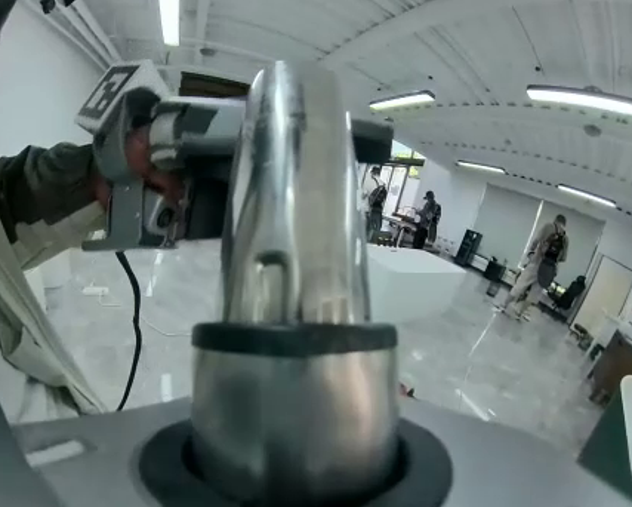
Operator: Estimate depth: the spot at (154, 359). Measure in metres.
Robot: 1.01 m, roughly.
Operator: If I'm looking through this camera, how far away is the spot at (413, 266) in metres?
Robot: I'd say 2.14 m.
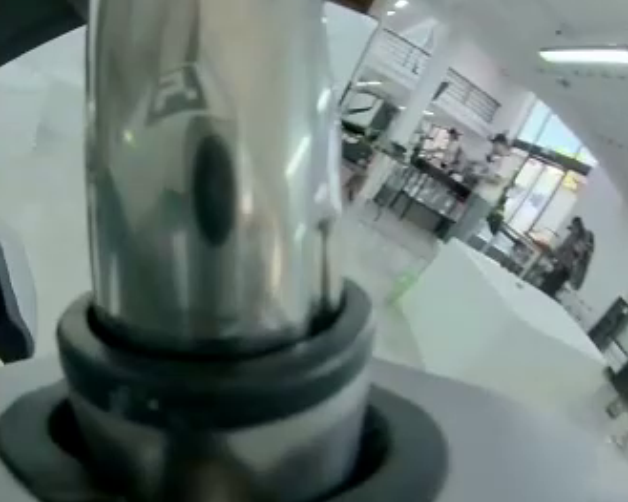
Operator: Estimate depth: the spot at (39, 172). Measure in metres.
Robot: 1.00 m, roughly.
Operator: If I'm looking through this camera, how far away is the spot at (350, 29) in metres?
Robot: I'd say 2.09 m.
